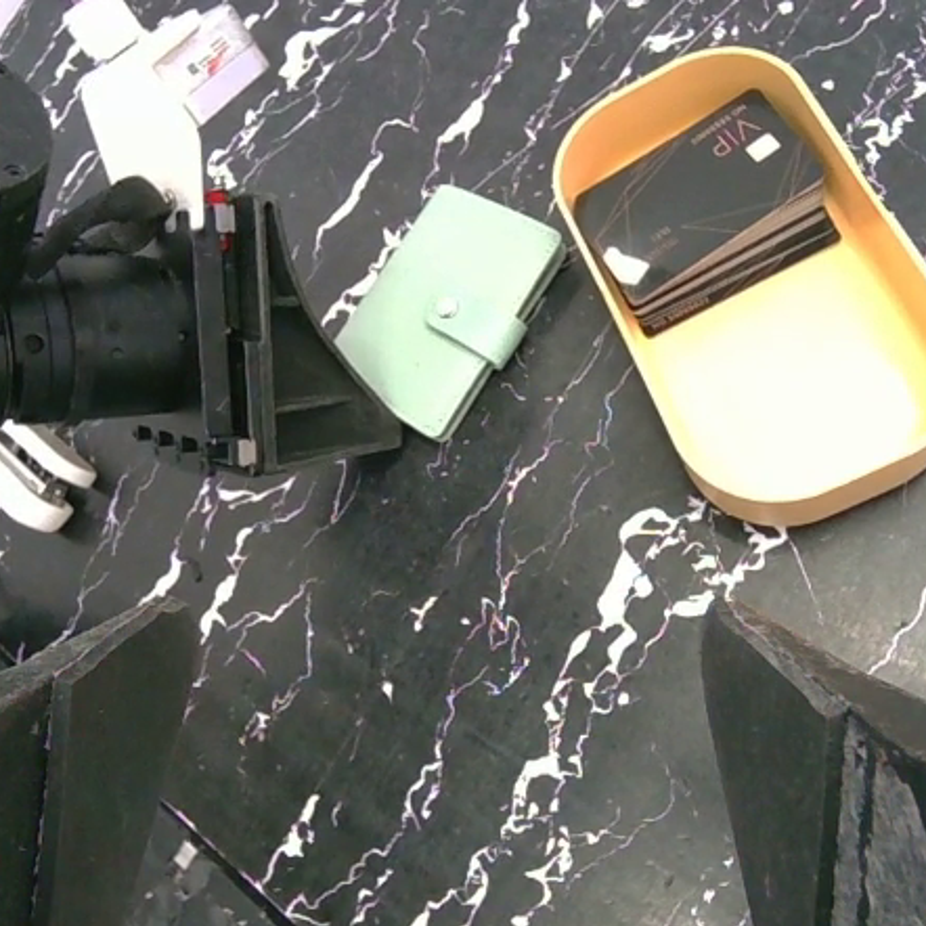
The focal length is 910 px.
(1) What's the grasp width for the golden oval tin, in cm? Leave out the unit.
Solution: 10.8
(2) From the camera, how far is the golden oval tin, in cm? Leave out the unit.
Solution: 34.4
